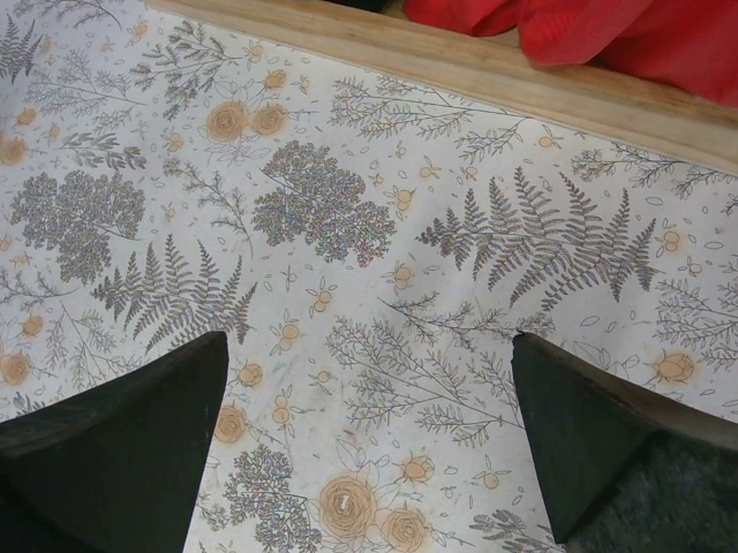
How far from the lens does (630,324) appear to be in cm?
31.4

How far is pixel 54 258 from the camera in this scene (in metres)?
0.449

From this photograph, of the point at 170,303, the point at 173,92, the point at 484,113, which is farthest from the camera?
the point at 173,92

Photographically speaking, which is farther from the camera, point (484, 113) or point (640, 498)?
point (484, 113)

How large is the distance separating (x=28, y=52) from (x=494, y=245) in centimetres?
52.6

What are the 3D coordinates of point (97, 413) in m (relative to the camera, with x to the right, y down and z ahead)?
(-0.046, 0.023, 0.085)

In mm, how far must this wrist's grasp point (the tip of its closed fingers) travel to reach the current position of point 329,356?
217

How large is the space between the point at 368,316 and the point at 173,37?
0.337 metres

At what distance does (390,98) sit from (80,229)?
29.9 cm

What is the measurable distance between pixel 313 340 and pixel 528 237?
0.169m

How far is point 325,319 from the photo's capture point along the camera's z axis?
36.8 centimetres

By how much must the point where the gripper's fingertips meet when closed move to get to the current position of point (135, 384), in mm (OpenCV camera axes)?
(-46, 2, -50)

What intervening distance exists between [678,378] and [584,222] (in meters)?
0.113

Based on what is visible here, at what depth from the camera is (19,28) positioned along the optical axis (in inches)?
21.23

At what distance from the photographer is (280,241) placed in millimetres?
393

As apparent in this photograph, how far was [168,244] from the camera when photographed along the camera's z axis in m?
0.420

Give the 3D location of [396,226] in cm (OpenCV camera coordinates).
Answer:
(2.0, -3.7, 37.1)

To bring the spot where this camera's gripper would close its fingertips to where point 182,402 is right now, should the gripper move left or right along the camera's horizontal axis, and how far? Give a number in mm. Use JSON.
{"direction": "left", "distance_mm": 42}

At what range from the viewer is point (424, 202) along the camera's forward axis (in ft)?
1.214

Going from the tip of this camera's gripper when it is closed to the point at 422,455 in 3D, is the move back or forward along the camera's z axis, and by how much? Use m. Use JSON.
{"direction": "forward", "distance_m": 0.179}

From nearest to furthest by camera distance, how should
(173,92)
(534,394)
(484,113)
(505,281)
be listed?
(534,394), (505,281), (484,113), (173,92)

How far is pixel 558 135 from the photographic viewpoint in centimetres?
35.6

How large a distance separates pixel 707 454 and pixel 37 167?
22.43 inches

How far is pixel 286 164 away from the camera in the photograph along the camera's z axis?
40.9 centimetres

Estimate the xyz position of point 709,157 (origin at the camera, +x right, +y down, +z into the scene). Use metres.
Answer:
(0.214, -0.075, 0.311)

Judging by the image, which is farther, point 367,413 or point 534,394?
point 367,413

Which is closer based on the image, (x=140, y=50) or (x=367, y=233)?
(x=367, y=233)
